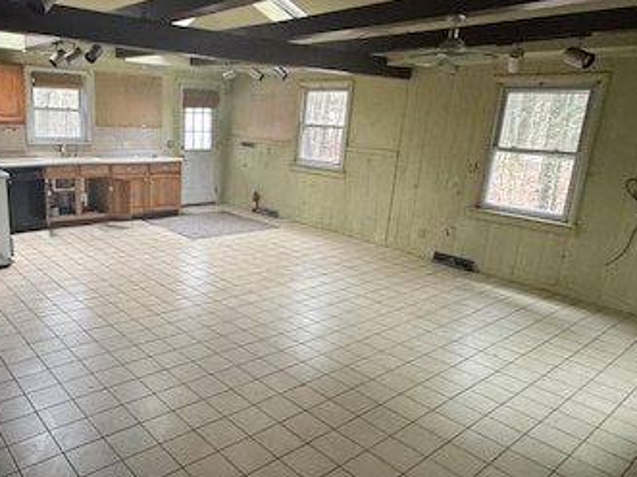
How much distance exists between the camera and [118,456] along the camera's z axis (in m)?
2.16

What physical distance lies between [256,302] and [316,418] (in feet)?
5.44

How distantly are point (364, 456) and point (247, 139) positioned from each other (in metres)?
6.26

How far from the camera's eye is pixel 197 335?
3.47 metres

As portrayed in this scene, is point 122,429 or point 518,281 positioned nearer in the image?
point 122,429

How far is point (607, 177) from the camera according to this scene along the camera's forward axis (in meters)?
5.07

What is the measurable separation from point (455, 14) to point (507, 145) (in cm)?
259

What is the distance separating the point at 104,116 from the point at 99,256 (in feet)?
8.89

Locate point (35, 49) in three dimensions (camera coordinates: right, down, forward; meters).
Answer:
(-3.51, -2.35, 5.52)

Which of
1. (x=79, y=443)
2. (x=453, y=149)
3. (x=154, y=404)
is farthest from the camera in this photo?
(x=453, y=149)

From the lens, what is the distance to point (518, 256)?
5.62m

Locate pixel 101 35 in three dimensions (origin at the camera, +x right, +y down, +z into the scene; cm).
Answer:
(-148, -137, 311)

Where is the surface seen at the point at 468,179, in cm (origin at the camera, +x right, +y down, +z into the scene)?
(154, -64, 585)

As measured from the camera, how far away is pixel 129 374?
2848mm

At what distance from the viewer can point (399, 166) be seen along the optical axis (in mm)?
6362

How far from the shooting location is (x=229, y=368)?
3.09 m

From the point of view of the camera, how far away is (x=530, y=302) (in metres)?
5.10

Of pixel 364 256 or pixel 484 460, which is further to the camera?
pixel 364 256

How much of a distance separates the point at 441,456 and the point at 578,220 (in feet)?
11.2

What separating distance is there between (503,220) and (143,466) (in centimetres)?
456

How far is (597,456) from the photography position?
285 centimetres

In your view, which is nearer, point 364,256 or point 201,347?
point 201,347

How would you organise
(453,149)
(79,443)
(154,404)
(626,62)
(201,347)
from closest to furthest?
(79,443)
(154,404)
(201,347)
(626,62)
(453,149)
